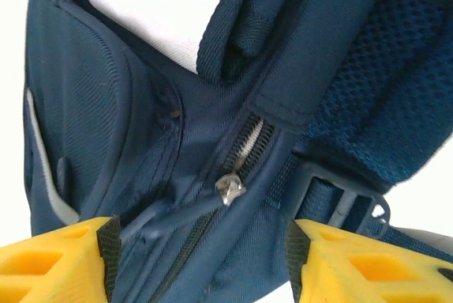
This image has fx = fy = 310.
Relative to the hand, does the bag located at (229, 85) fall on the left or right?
right
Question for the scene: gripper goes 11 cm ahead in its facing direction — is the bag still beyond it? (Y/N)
N.
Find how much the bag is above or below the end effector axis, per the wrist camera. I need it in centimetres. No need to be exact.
Moving 3 cm up aligns it.
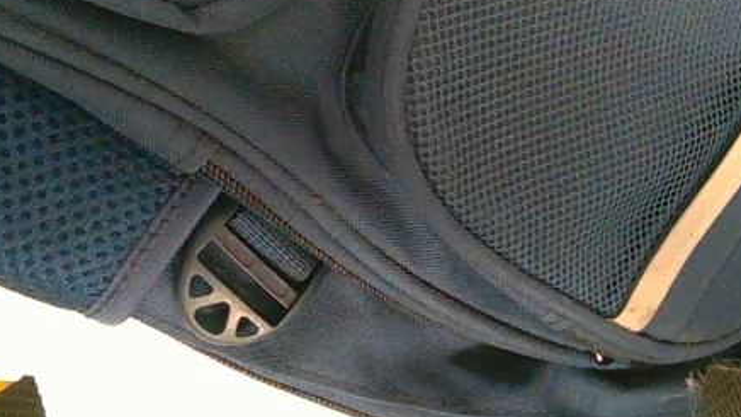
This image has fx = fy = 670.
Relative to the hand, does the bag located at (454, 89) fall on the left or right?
right
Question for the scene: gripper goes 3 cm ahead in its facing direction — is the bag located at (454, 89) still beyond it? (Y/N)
Y.
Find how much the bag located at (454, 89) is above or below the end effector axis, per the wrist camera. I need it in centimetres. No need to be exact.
Moving 3 cm up aligns it.
